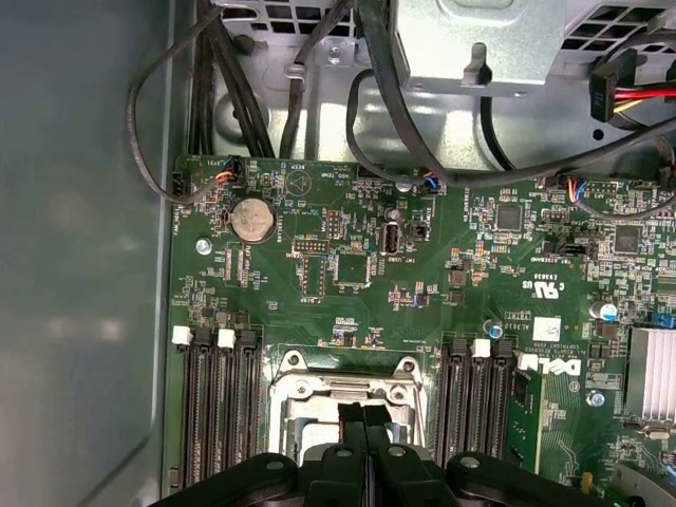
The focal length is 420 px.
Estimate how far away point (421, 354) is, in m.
0.203
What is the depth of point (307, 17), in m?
0.189
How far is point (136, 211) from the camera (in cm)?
17.3
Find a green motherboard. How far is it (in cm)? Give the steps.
Pixel: (442, 305)
Edge pixels: (169, 325), (639, 326)
Span in pixels = √((639 - 169)² + (326 - 325)²) = 470 px
Real span ≈ 22.9 cm
Distance from the camera = focal length × real span / span in pixels = 420 × 22.9 / 470 = 20.5 cm
